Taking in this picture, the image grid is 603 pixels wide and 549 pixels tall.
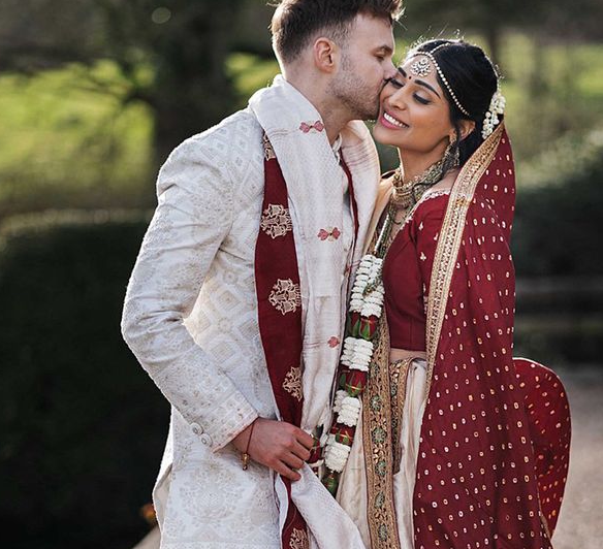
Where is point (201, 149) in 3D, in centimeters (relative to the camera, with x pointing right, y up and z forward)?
(-25, 31, 309)

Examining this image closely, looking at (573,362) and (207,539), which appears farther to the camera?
(573,362)

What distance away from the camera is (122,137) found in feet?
37.2

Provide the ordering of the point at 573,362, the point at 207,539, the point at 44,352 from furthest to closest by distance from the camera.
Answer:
the point at 573,362
the point at 44,352
the point at 207,539

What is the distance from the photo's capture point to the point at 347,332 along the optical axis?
3273 millimetres

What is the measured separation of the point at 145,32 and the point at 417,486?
7.59 metres

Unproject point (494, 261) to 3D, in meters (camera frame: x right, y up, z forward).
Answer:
(0.49, 0.03, 3.18)

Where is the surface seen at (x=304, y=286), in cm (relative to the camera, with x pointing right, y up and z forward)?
(1, -3, 314)

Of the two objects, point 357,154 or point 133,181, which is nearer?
point 357,154

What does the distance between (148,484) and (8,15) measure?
18.9 feet

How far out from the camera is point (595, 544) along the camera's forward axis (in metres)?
6.62

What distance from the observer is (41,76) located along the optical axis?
35.5ft

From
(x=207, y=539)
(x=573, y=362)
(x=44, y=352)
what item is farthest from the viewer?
(x=573, y=362)

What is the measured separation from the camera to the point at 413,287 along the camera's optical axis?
3239mm

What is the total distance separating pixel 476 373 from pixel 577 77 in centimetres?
1408

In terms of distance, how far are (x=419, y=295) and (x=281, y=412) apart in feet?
1.54

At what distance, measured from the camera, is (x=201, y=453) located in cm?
316

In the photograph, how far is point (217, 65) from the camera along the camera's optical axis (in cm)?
1041

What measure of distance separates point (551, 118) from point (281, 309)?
1327 cm

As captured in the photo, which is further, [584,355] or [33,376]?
[584,355]

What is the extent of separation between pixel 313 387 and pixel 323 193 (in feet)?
1.60

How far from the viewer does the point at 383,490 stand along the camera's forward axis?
3.22 m

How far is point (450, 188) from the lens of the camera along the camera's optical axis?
10.7 feet
